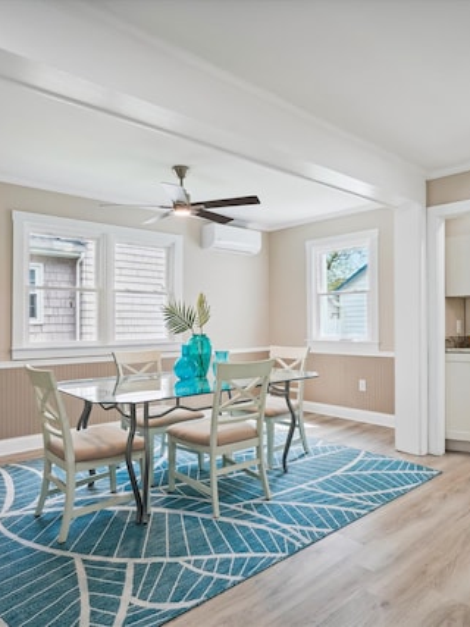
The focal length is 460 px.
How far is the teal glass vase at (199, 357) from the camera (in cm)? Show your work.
Endpoints: (198, 333), (201, 378)
Physical span ≈ 34.1 cm
Span in pixels = √((201 - 198)² + (378 - 333)²) = 45 px
Depth = focal length · physical span / span in pixels = 460 · 34.1 / 45 = 348.6 cm
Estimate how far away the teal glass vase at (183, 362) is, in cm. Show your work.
Endpoints: (183, 344), (190, 379)
Physical span ≈ 27.3 cm
Span in pixels = √((190 - 183)² + (379 - 344)²) = 36 px
Depth = focal length · physical span / span in pixels = 460 · 27.3 / 36 = 348.8 cm
